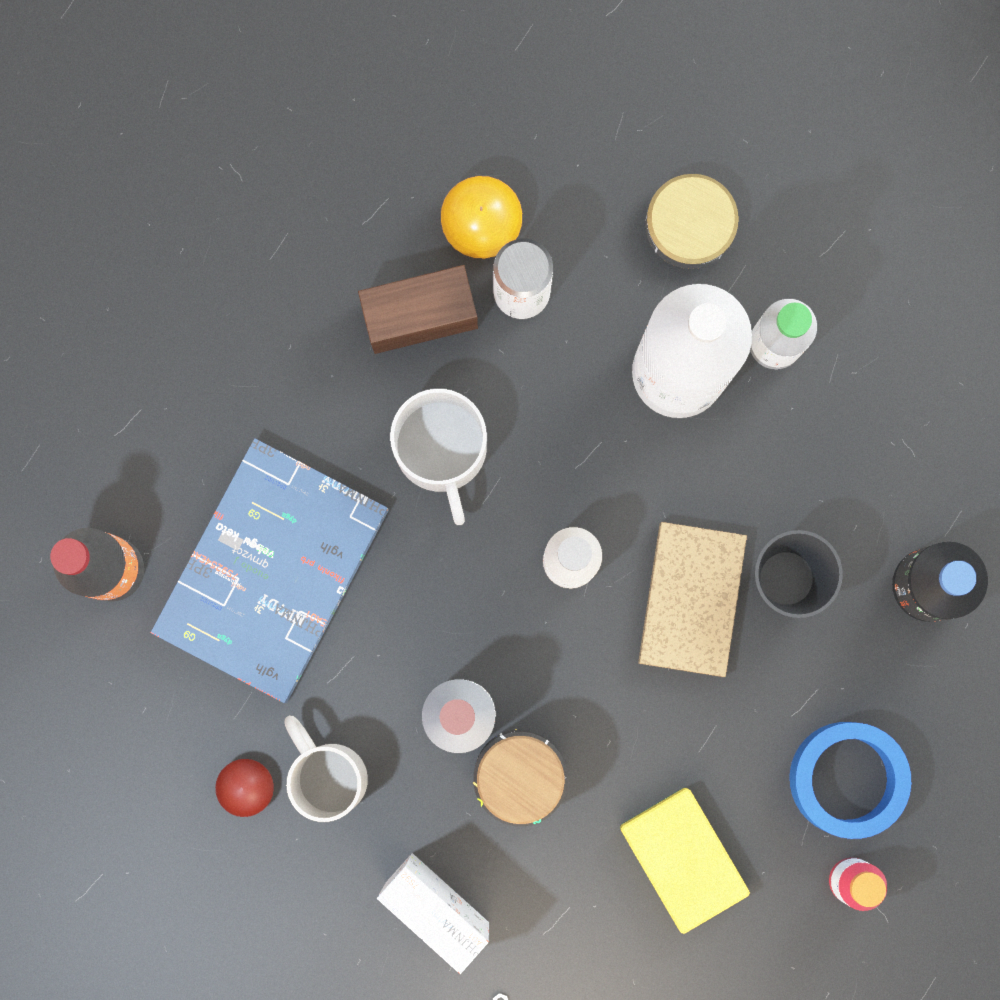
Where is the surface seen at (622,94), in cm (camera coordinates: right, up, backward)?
(11.6, 38.4, -228.8)

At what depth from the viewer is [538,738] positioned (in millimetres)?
2126

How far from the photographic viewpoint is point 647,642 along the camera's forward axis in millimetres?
2222

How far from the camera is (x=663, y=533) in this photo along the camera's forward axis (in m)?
2.230

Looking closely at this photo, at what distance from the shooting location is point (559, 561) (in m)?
2.134

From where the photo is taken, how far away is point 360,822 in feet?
7.333

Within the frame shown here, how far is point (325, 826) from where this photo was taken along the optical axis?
223.5 cm

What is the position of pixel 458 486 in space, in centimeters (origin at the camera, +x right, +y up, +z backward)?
(-3.9, 1.3, -224.2)

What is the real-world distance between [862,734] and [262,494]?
0.591 meters

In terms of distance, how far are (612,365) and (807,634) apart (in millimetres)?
310

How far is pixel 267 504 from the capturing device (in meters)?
2.227

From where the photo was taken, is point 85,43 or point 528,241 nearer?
point 528,241

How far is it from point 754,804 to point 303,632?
44.7 cm

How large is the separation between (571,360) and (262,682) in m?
0.416

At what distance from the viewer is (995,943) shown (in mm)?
2227
